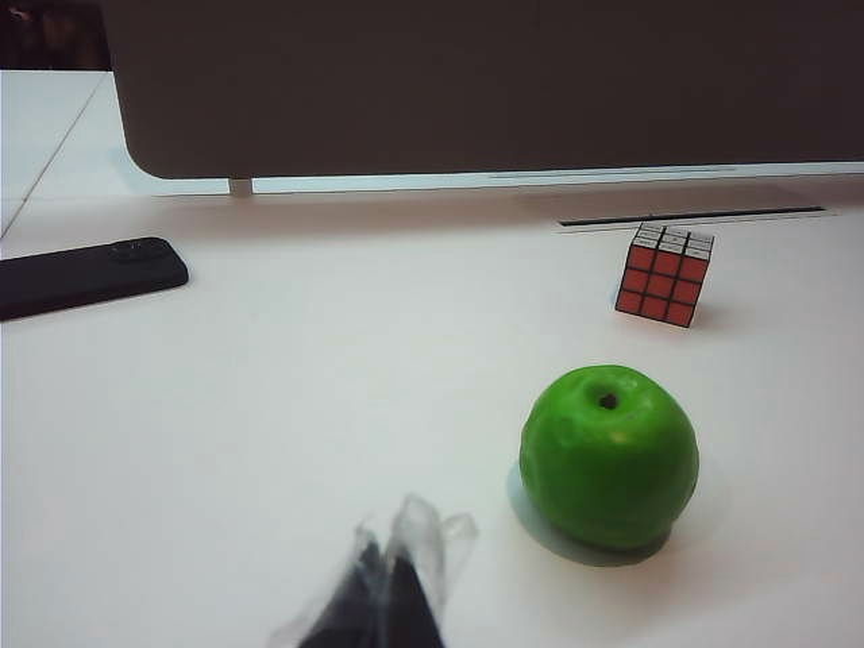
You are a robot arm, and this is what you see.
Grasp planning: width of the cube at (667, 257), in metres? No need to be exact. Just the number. 0.06
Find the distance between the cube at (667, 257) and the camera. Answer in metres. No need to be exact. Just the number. 0.46
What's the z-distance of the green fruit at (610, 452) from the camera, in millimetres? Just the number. 255
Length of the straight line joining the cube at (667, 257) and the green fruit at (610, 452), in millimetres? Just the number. 247
